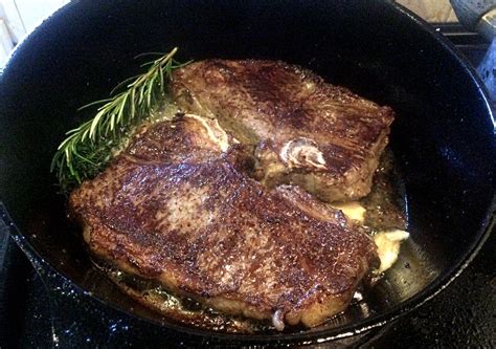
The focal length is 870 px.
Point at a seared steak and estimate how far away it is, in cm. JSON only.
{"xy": [221, 228], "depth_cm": 54.4}
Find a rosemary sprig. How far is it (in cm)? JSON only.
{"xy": [111, 124], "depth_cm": 59.9}
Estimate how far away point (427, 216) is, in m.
0.615
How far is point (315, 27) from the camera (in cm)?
64.6
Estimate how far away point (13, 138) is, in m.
0.544
